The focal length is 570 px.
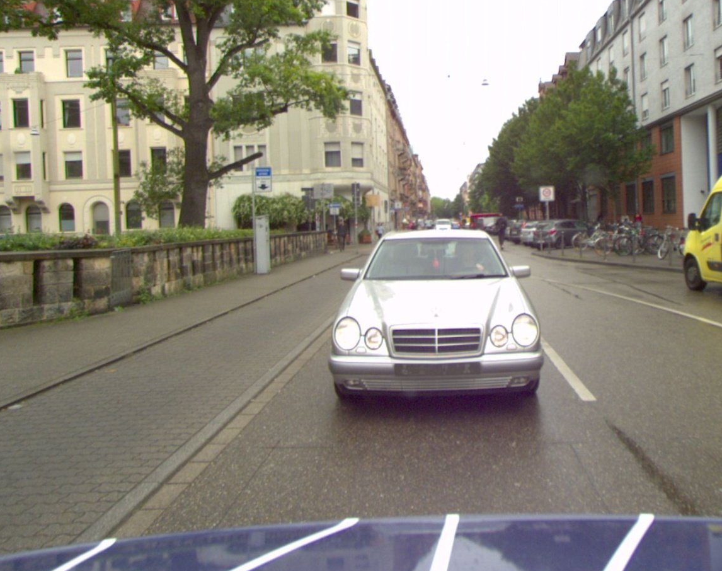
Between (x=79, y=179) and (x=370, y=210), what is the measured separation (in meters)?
20.5

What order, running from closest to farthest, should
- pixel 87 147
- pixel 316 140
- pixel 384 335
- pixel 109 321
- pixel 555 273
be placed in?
pixel 384 335 → pixel 109 321 → pixel 555 273 → pixel 316 140 → pixel 87 147

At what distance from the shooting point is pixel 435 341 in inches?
172

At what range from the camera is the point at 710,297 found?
10722 mm

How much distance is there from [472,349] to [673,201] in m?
34.5

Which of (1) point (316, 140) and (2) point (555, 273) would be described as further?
(1) point (316, 140)

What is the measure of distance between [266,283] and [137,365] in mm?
8416

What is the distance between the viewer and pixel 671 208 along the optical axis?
3279 cm

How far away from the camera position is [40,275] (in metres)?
9.67

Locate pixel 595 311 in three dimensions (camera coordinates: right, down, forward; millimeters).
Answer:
(4202, 464, 9626)

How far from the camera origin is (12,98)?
4298 centimetres

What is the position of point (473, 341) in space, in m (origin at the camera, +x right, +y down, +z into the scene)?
(0.90, 0.42, 4.36)

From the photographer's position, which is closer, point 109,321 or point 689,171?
point 109,321

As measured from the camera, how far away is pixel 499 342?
14.3ft

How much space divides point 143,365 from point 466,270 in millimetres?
4179

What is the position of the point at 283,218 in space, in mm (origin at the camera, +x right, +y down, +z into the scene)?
(-4762, -4707, 40316)

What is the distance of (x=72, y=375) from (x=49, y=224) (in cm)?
4190

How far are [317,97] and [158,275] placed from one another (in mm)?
15761

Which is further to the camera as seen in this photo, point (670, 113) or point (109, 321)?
point (670, 113)

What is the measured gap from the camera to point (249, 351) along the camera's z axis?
798 cm

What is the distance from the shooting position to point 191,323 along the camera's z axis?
1029 cm

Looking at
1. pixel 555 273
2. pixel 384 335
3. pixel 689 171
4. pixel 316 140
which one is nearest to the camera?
pixel 384 335

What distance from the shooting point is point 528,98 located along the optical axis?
55736 millimetres
